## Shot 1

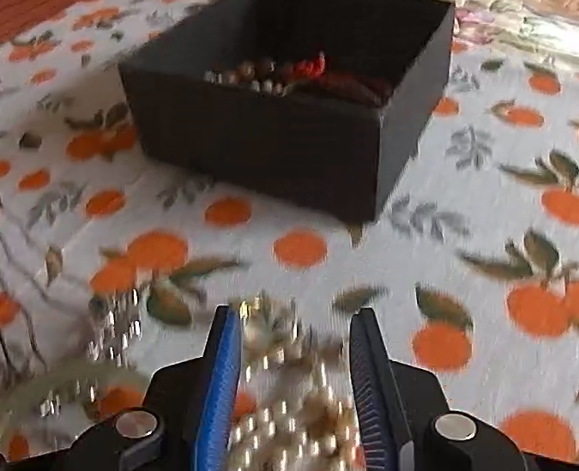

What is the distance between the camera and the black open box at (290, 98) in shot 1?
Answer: about 7.5 inches
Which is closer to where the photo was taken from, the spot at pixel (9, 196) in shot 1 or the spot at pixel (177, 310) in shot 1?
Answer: the spot at pixel (177, 310) in shot 1
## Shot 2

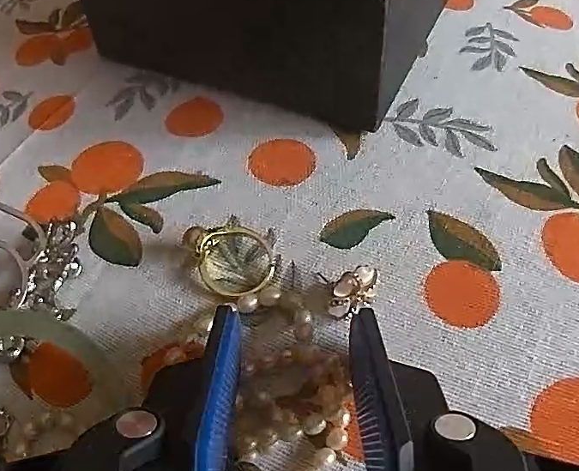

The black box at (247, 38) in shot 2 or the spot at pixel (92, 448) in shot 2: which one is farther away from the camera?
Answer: the black box at (247, 38) in shot 2
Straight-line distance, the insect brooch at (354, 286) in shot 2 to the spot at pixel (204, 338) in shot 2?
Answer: about 1.6 inches
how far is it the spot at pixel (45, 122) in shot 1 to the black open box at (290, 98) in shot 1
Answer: about 7.4 inches
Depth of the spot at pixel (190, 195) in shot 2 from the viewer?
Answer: about 6.4 inches
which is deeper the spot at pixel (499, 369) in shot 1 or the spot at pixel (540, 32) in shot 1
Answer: the spot at pixel (540, 32) in shot 1
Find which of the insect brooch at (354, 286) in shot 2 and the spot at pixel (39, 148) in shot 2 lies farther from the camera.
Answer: the spot at pixel (39, 148) in shot 2
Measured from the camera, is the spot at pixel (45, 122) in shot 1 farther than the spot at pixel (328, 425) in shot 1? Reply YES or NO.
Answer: YES
